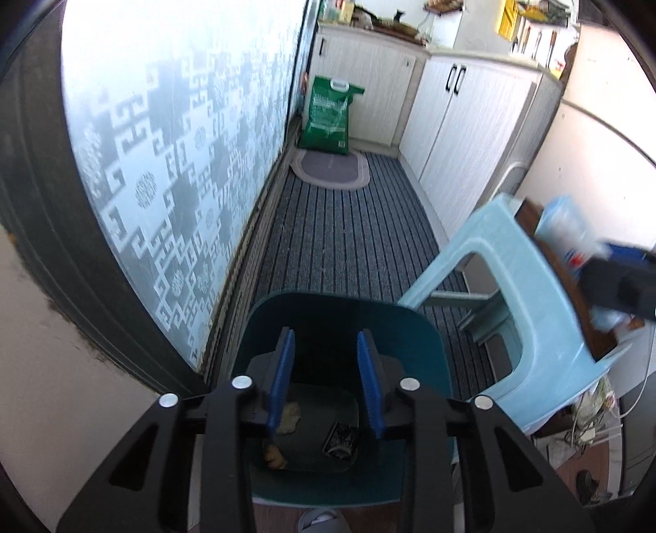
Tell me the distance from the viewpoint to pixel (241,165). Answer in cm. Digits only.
40.6
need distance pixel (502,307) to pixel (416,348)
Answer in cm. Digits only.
37.7
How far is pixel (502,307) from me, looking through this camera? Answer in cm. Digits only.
50.2
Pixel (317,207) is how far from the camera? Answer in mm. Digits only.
882
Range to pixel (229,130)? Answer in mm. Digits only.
307
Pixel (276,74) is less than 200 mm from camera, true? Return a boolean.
false
